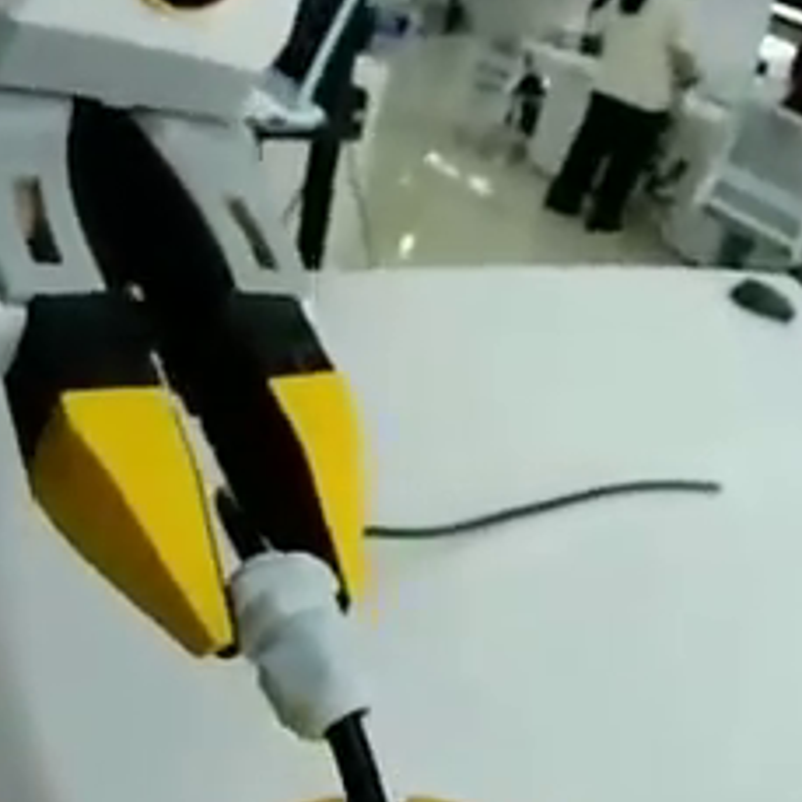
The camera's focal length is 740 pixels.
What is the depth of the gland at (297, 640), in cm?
12.7
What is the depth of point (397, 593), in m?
0.380
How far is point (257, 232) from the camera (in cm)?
16.7
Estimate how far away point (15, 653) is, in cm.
30.4
